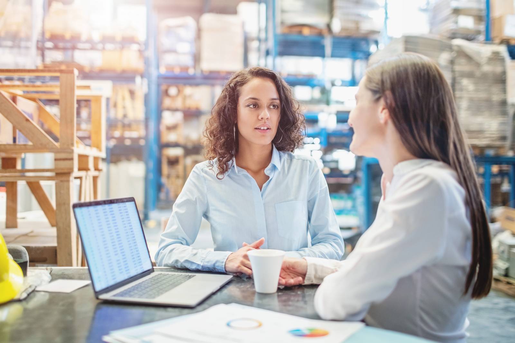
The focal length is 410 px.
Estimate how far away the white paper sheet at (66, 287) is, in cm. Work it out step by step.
Endpoints: (35, 290), (90, 281)
Actual span ≈ 15.7 cm
Span in pixels = √((90 - 35)² + (290 - 281)²) = 56 px
Depth = focal length · actual span / span in pixels = 410 · 15.7 / 56 = 114.9 cm
